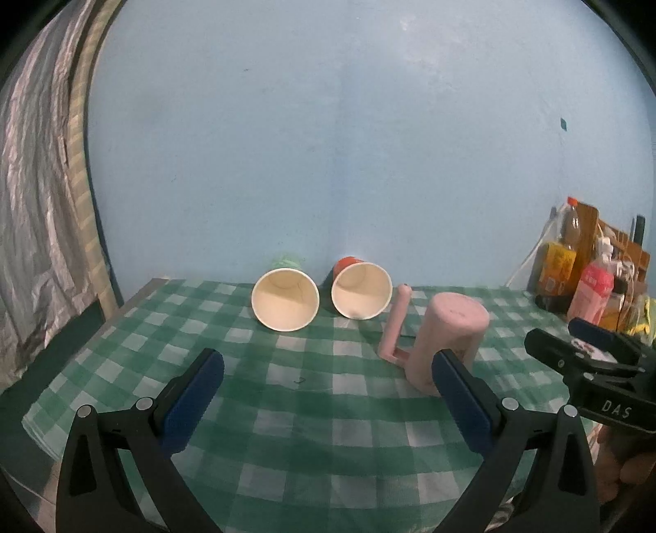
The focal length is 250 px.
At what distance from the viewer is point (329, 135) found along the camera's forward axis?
14.28 inches

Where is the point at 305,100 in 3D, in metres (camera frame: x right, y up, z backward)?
(-0.033, 0.284, -0.335)

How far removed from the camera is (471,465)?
0.481 ft

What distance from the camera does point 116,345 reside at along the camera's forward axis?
240mm

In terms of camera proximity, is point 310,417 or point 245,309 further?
point 245,309

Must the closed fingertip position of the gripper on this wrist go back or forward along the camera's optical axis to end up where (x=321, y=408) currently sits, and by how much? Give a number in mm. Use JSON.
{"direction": "forward", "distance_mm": 84}

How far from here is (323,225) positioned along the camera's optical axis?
0.423 metres

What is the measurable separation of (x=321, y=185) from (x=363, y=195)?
73 mm

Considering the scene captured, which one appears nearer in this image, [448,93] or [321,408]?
[321,408]

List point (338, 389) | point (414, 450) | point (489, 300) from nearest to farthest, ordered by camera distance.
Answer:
point (414, 450), point (338, 389), point (489, 300)

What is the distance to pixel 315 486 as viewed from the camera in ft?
0.460

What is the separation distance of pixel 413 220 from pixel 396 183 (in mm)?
75

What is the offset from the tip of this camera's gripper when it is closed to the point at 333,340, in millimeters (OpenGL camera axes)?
(10, -48, -184)

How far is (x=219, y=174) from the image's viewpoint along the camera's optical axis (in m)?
0.375

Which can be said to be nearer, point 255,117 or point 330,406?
point 330,406

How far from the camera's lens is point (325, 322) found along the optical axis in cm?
35.2

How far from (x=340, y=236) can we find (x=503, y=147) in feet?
1.286

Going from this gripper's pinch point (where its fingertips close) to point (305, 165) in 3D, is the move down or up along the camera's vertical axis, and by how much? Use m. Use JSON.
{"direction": "up", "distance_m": 0.214}

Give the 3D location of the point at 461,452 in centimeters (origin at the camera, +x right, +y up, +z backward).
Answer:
(12.4, -16.1, -16.2)

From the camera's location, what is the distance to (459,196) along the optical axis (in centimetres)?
41.1

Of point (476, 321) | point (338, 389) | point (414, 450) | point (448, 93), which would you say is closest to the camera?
point (414, 450)

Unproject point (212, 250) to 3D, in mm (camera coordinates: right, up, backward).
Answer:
(-206, 46, -426)

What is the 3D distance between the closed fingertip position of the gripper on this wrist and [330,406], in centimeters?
12.6

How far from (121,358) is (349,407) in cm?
27.6

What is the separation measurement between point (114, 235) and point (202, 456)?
49.0 cm

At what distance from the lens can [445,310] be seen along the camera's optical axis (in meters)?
0.214

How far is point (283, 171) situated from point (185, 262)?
0.819ft
